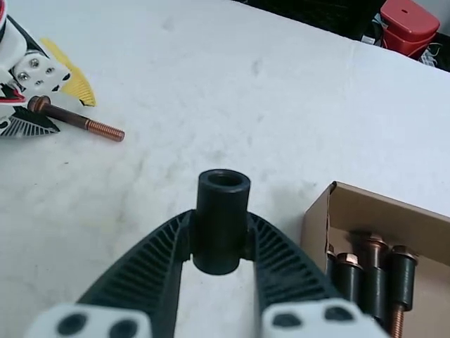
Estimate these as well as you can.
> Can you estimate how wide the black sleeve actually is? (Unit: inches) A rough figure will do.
1
